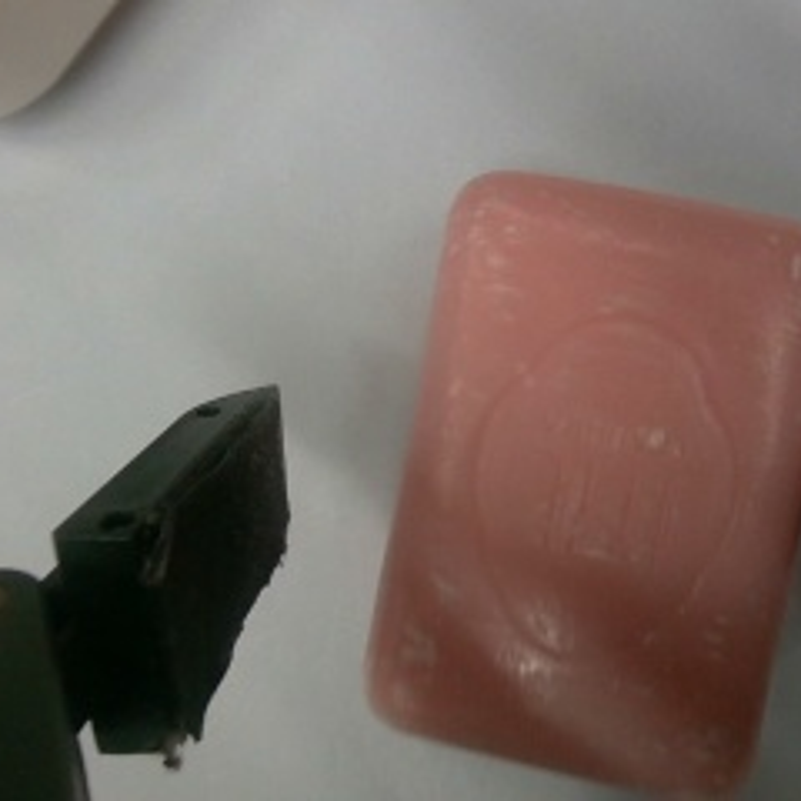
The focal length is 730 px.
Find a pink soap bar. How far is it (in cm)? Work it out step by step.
Pixel: (635, 325)
Endpoints: (413, 444), (799, 521)
Size in the image = √((799 - 413)² + (521 - 444)²) = 394 px
Real size ≈ 5.0 cm
Depth = focal length × real size / size in the image = 730 × 5.0 / 394 = 9.3 cm
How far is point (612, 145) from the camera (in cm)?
12.0
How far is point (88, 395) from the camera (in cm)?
13.2
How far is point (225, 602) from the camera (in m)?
0.08
